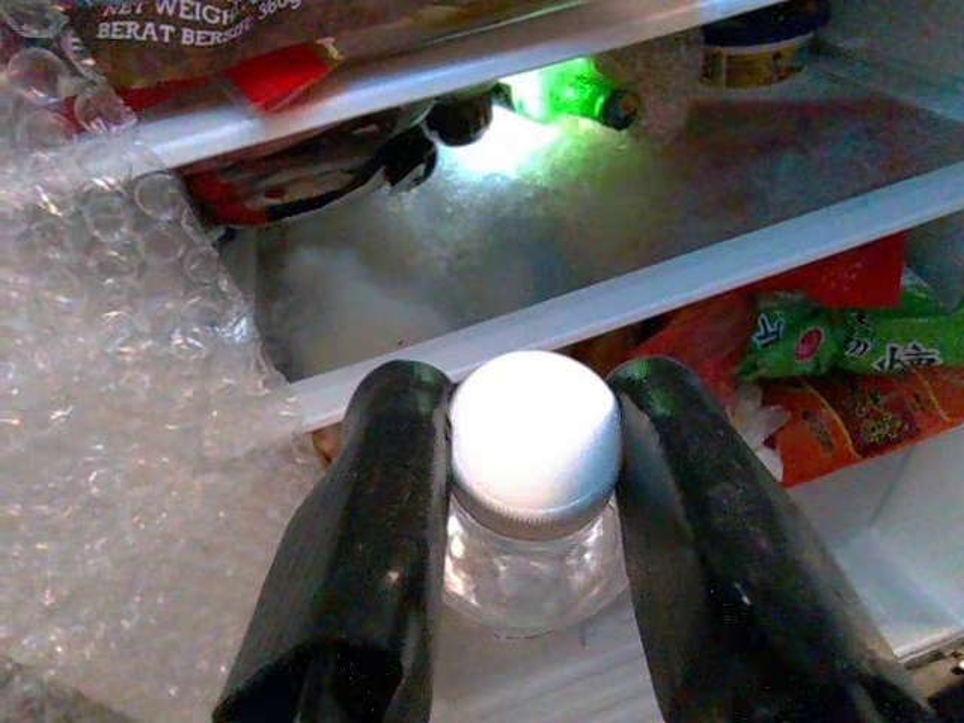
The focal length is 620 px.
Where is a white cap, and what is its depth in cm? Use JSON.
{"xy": [533, 414], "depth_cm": 8.7}
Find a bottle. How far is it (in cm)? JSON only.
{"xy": [506, 588], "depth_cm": 10.7}
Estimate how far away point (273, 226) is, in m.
0.477
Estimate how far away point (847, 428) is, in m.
0.476
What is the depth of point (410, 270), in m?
0.443
